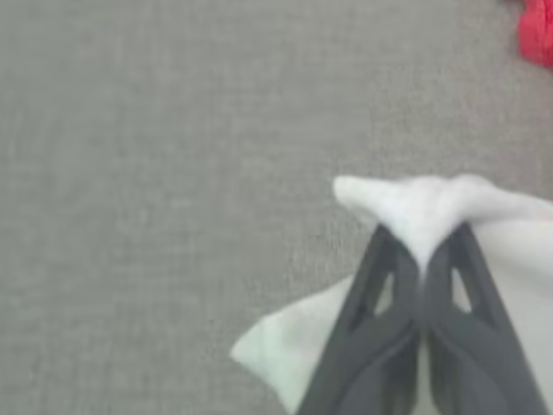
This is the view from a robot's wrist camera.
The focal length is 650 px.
* **point x=52, y=77 distance to camera (mm):** 297
* **point x=383, y=147 depth (mm):** 262
* **camera depth of point x=277, y=222 (mm):** 250
* **distance between point x=368, y=102 and point x=52, y=77 (mm):** 131
* **point x=62, y=200 range from camera (mm):** 264
* **front-most of point x=287, y=38, point x=7, y=308:** point x=7, y=308
* **spatial distance point x=383, y=147 to point x=277, y=222 (mm):** 53
